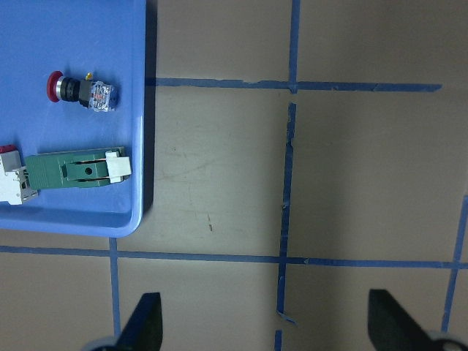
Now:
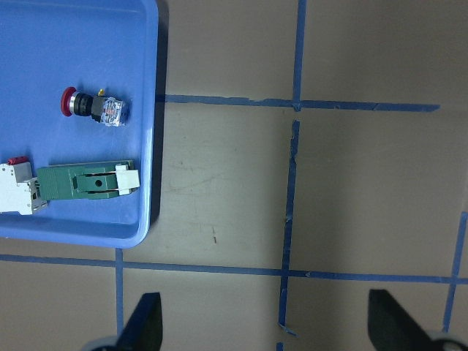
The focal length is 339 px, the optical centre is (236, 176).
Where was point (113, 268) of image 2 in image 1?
[108, 258]
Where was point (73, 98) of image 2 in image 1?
[59, 83]
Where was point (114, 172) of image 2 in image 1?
[104, 159]
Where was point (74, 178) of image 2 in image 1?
[64, 166]
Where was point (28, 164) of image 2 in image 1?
[17, 152]
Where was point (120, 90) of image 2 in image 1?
[108, 73]
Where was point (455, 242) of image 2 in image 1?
[457, 226]
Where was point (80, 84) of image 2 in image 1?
[67, 68]
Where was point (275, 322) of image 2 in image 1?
[273, 310]
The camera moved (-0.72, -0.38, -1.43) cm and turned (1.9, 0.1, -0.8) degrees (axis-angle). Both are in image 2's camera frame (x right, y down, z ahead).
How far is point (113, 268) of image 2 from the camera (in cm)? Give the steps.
Same point in image 1: (108, 258)
Lens distortion: small
Corrected for the turn = (108, 258) rotated by (-1.9, -0.1, 0.8) degrees = (105, 268)
Parallax in x = 105 - 113 = -8 px, too small to triangulate
Estimated depth ≈ 49.5 cm
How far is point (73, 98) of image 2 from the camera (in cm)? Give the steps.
Same point in image 1: (59, 83)
Lens distortion: small
Corrected for the turn = (59, 83) rotated by (-1.9, -0.1, 0.8) degrees = (61, 92)
Parallax in x = 61 - 73 = -12 px
Pixels from centre = 61 - 236 = -175 px
Depth = (focal length × move right - pixels from centre × move ahead) / parallax = (339 × (-0.72) - (-175) × (-1.43)) / (-12) = (-244.08 - 250.25) / (-12) = -494.33 / (-12) = 41.2 cm
